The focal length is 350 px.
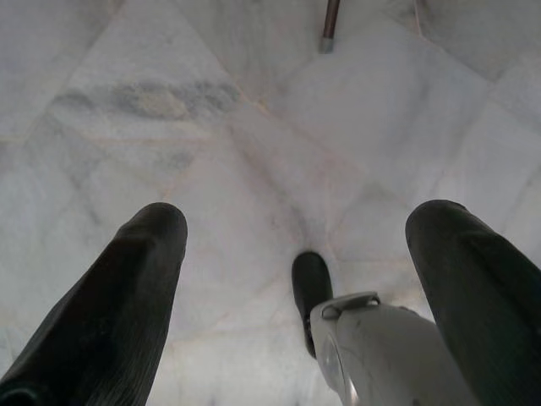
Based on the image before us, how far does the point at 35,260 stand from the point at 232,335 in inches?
15.72

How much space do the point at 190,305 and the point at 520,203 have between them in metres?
0.620

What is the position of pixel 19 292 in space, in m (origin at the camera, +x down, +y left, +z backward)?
(0.170, 0.481, -0.638)

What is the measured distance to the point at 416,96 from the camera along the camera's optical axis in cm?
61.5

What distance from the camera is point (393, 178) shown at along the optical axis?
2.006ft

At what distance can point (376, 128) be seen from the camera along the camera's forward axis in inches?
24.24

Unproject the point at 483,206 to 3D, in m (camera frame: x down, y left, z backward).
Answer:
(0.008, -0.378, -0.604)

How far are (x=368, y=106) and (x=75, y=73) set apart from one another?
0.563 m

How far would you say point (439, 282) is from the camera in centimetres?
8.4

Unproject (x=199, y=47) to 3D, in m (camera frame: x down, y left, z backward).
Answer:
(-0.292, 0.138, -0.637)

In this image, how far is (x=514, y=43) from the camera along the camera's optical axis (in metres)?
0.611

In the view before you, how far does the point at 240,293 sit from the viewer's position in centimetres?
61.3

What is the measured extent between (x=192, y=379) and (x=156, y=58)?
23.51 inches

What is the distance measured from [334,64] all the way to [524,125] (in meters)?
0.359

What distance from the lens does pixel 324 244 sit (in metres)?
0.611

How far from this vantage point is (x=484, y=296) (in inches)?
2.64

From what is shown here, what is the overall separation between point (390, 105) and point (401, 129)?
48 mm

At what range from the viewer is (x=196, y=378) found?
0.608m
